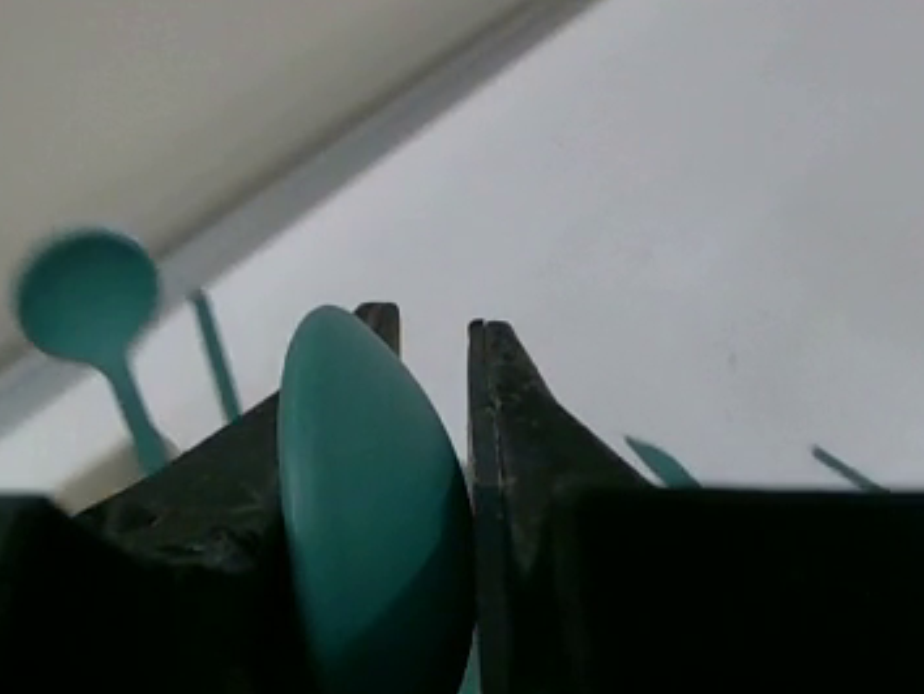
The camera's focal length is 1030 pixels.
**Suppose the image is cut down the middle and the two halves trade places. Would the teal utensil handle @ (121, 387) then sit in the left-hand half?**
No

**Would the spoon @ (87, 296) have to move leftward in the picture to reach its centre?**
No

